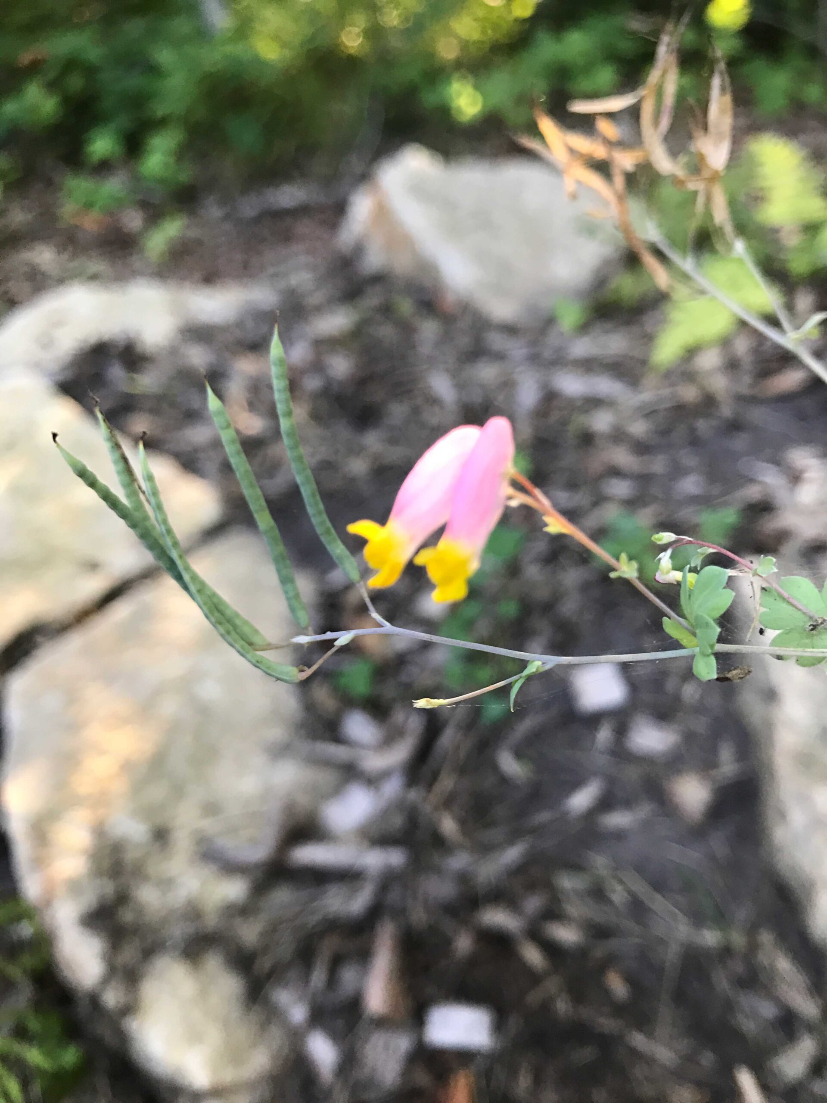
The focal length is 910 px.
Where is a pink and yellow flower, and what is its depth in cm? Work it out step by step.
Location: (471, 512)
Edges: (438, 600), (506, 419)
Size in pixels = √((506 − 438)² + (600 − 419)²) = 193 px
Real size ≈ 1.8 cm
Depth = focal length × real size ÷ size in pixels = 910 × 1.8 ÷ 193 = 8.5 cm
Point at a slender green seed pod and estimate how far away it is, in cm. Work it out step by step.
Location: (303, 465)
Edges: (277, 327), (354, 582)
Size in pixels = √((354 − 277)² + (582 − 327)²) = 266 px
Real size ≈ 2.6 cm
Depth = focal length × real size ÷ size in pixels = 910 × 2.6 ÷ 266 = 8.9 cm
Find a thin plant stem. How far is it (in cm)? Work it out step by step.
Location: (585, 540)
Edges: (512, 475), (688, 625)
Size in pixels = √((688 − 512)² + (625 − 475)²) = 231 px
Real size ≈ 2.2 cm
Depth = focal length × real size ÷ size in pixels = 910 × 2.2 ÷ 231 = 8.7 cm
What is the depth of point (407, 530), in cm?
9.0
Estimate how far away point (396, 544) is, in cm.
9.0
